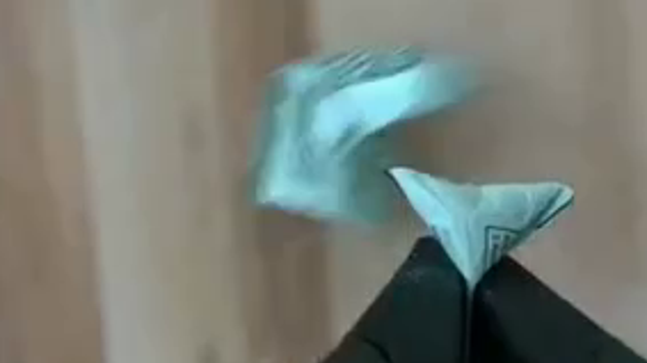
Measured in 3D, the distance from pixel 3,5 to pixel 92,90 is 2.2 cm.
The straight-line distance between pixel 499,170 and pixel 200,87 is 5.8 cm.
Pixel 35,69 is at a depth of 14.1 cm.
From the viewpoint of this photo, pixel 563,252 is 13.8 cm away.
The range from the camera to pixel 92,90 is 14.1 cm.
